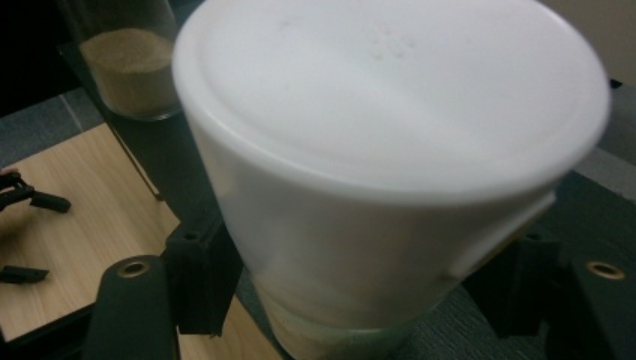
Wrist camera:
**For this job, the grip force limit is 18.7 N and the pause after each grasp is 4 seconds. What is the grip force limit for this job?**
The grip force limit is 18.7 N.

**Which of the jar at (x=375, y=186) and pixel (x=114, y=89) is at the front, depth-wise?**
The jar at (x=375, y=186) is closer.

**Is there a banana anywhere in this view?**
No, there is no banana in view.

**Pixel (x=24, y=311) is how far from the camera, in m?**
About 0.326 meters from the camera.

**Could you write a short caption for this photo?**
A white-topped container sits between black gripper fingers, with a clear container of brown material behind it.

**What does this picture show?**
It shows a close view of a white-topped container between two black gripper fingers, with a wood-grain surface and a clear container partly filled with brown material in the background.

**Depth estimate for pixel (x=101, y=254), please. Report lengths in m.**
0.364 meters from the camera.

